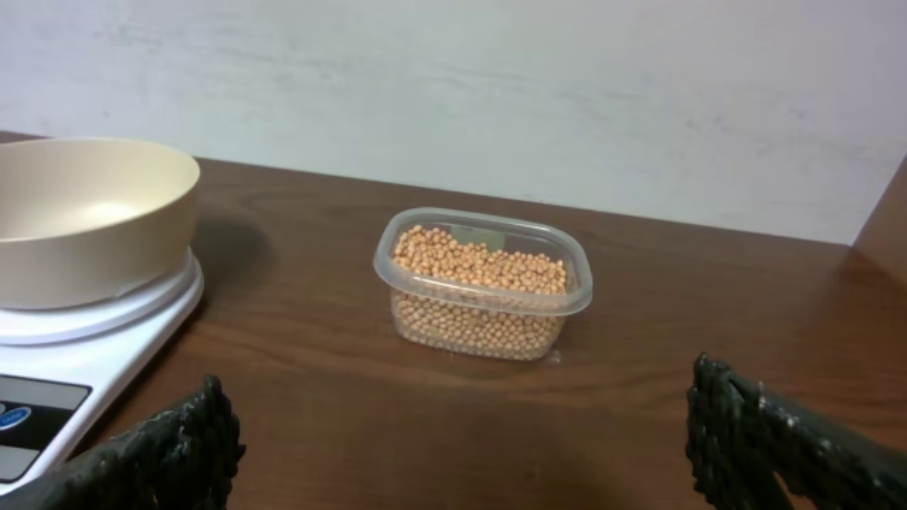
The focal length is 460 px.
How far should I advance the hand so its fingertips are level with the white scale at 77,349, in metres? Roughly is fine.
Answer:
0.16 metres.
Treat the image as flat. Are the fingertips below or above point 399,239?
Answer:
Below.
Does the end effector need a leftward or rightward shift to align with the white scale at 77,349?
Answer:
Left.
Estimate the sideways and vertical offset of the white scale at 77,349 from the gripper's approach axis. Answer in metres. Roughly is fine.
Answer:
Left by 0.23 metres / down by 0.10 metres.
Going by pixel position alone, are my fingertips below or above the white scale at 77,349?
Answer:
Below.
